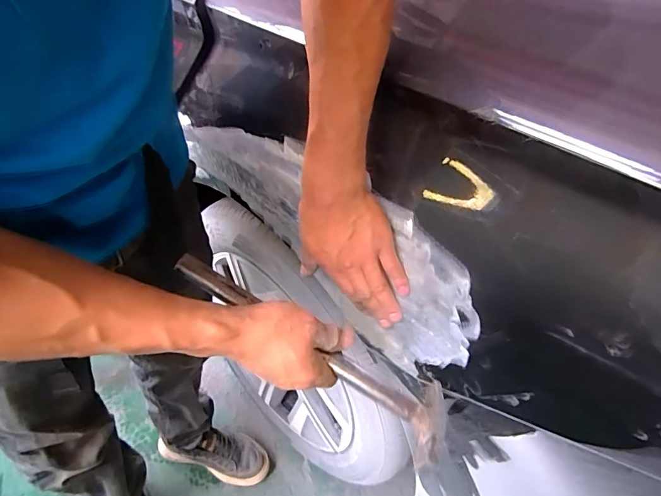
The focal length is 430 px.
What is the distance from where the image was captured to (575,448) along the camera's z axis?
1.370 ft

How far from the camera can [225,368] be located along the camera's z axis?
120.5 cm

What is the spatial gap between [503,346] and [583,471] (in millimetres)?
148

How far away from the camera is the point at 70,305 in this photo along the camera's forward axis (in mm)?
289

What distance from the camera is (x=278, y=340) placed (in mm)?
363

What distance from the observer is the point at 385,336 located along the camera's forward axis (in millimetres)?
517

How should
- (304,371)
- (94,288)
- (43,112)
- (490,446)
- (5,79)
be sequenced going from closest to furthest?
(5,79) < (43,112) < (94,288) < (304,371) < (490,446)

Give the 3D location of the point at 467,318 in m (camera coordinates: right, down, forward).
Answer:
(0.137, 0.071, 0.431)

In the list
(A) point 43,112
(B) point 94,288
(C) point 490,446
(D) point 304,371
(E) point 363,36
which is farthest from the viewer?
(C) point 490,446

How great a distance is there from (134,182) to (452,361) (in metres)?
0.383

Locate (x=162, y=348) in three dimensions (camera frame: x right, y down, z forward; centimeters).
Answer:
(-12.9, 7.7, 32.9)

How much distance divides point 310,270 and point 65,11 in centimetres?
34.1

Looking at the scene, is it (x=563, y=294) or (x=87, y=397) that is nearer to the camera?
(x=563, y=294)

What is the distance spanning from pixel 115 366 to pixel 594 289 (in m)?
1.171

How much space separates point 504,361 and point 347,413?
15.24 inches

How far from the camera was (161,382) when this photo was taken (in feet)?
2.639

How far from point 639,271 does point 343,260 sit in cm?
24.9

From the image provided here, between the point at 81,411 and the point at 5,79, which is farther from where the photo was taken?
the point at 81,411

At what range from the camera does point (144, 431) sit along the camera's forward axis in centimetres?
107.6

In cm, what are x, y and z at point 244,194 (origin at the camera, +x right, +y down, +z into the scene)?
(-12.2, -7.6, 60.9)

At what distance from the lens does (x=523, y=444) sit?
0.454m

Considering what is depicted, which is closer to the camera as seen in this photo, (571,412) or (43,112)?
(43,112)

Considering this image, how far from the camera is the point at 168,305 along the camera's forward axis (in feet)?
1.084
